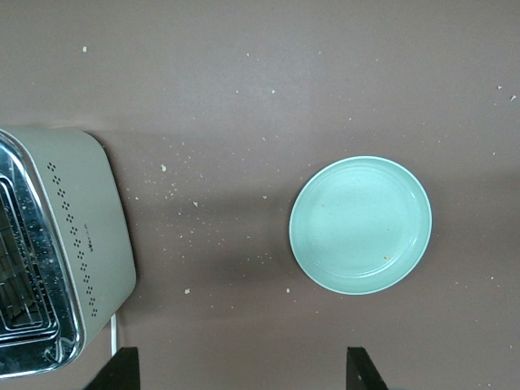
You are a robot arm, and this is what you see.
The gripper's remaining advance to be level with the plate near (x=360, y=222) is 343 mm.
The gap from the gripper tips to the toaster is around 249 mm.
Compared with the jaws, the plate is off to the right.
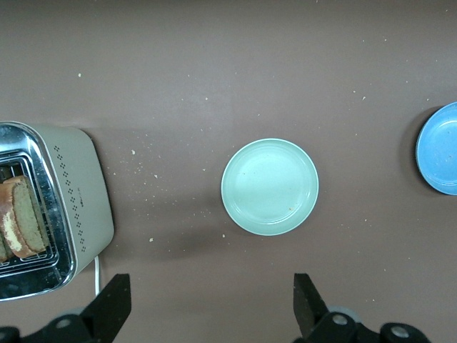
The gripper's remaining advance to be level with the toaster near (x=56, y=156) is 237 mm.
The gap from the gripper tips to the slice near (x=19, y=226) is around 300 mm.
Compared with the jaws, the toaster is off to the left.
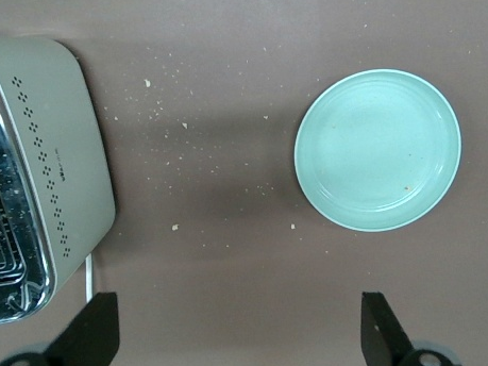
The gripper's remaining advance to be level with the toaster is 164 mm.
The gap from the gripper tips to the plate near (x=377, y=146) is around 374 mm.
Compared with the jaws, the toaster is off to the left.
